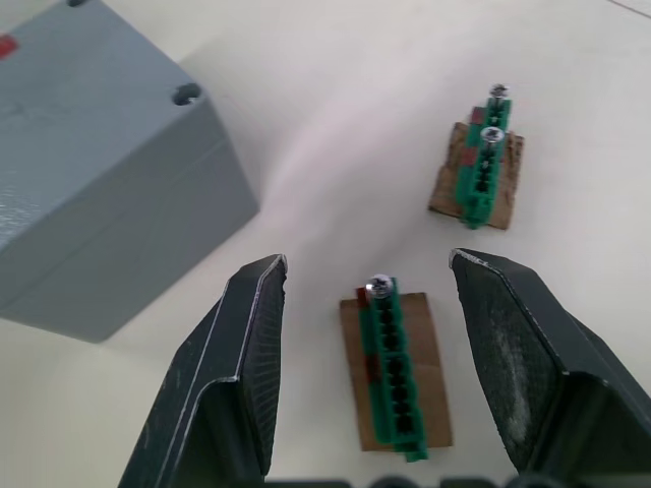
Operator: Estimate depth: point (420,465). Answer in centimeters. Answer in a sentence.
Robot: It's roughly 10.5 cm from the lens.
Operator: Give a pixel on a small green screw holder, and its distance along the optical axis in centimeters.
Robot: (392,365), 10.5 cm
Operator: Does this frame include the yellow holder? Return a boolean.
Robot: False
Operator: Next, the distance between point (218,360) and point (155,180). Answer in centimeters. Tell me briefly.
Robot: Best guess: 5.8 cm.
